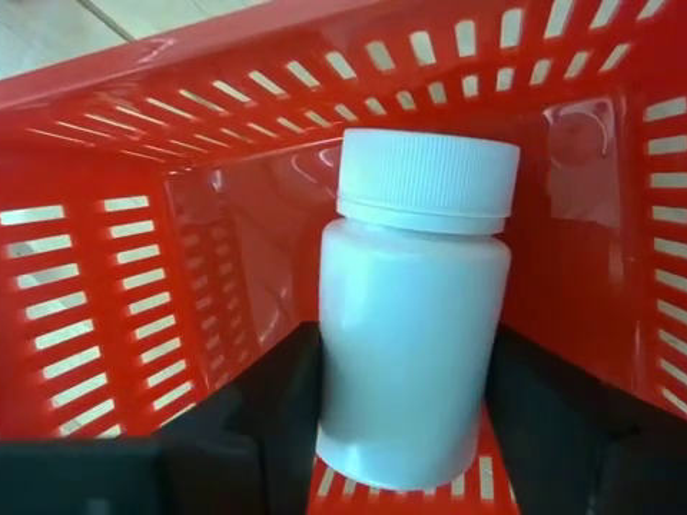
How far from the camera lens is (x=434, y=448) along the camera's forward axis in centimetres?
8.8

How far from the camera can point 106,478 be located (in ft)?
0.117

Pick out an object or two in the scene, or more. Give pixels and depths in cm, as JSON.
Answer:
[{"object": "bottle", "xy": [415, 309], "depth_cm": 8.0}, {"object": "basket", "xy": [99, 200], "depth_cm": 12.3}]

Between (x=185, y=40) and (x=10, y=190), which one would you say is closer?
(x=185, y=40)

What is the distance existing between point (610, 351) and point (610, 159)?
0.158 feet

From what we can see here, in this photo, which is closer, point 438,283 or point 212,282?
point 438,283

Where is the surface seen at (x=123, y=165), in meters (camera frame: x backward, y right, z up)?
(-0.124, -0.058, 0.024)

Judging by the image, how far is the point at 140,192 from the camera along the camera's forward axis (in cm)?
13.3

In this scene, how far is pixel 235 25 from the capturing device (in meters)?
0.069

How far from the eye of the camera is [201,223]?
0.448 ft

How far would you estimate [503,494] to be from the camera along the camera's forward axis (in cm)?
12.6

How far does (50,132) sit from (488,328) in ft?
0.317

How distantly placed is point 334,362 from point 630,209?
7.7 cm

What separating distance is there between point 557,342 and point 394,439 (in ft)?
0.185

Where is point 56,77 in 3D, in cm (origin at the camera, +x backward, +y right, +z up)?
(-7.9, -4.8, 3.0)

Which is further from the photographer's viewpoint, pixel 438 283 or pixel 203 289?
pixel 203 289

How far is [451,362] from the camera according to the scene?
83 millimetres

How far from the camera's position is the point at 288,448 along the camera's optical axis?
73 millimetres
